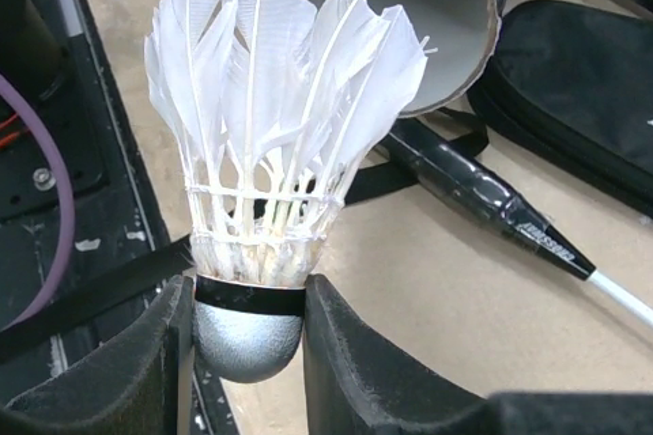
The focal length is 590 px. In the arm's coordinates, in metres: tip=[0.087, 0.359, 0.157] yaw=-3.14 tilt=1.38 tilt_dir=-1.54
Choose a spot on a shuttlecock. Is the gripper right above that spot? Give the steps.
Shuttlecock: at (282, 79)
Spot straight below the gripper: (249, 285)
Error right in the image ≈ 0.015 m
Error up in the image ≈ 0.023 m
Image right, in the arm's axes = (cos(yaw), sin(yaw)) = (cos(-3.14), sin(-3.14)) = (-1.000, -0.002)
Image up, in the arm's axes = (-sin(yaw), cos(yaw)) = (0.002, -1.000)
Move = error right · image right + error up · image up = 0.015 · (-1.000, -0.002) + 0.023 · (0.002, -1.000) = (-0.015, -0.023) m
Goal = tip + move = (0.087, 0.359) + (-0.015, -0.023) = (0.072, 0.336) m
Distance to move = √((-0.015)² + (-0.023)²) = 0.027 m
Lined up (within 0.02 m)? 0.027 ≥ 0.02, so no
